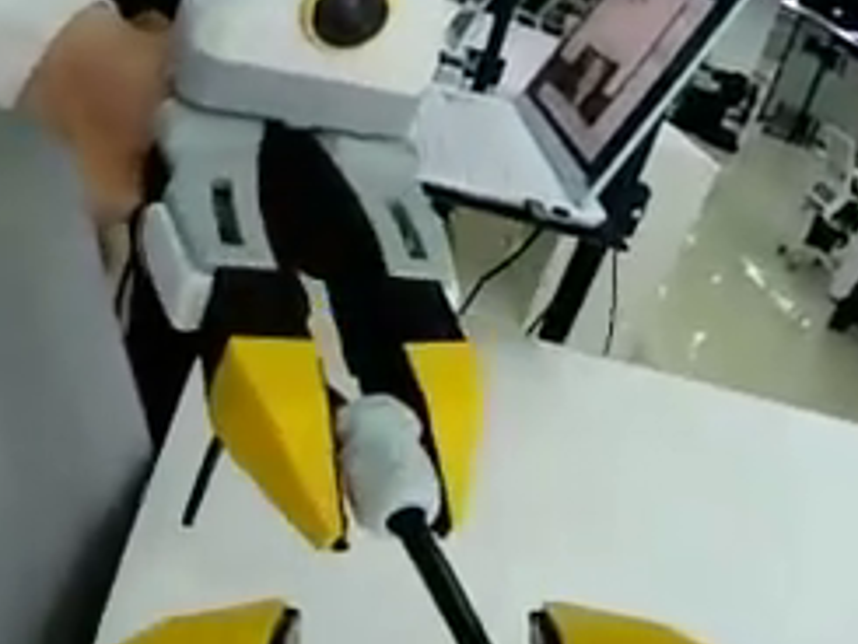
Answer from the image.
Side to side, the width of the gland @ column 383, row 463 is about 0.7 inches.
